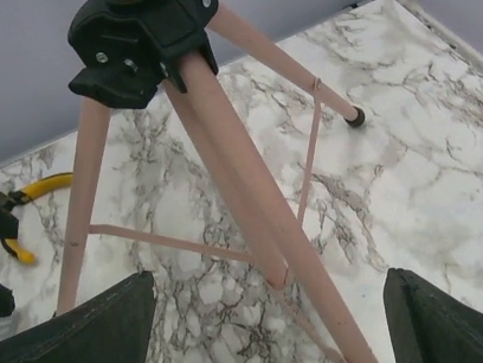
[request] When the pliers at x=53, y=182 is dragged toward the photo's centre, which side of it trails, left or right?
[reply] Left
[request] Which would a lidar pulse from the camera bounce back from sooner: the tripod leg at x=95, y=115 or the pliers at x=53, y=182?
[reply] The tripod leg
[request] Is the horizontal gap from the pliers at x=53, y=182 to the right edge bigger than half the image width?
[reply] Yes
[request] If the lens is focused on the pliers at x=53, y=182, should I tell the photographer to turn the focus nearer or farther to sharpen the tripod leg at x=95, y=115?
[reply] Nearer
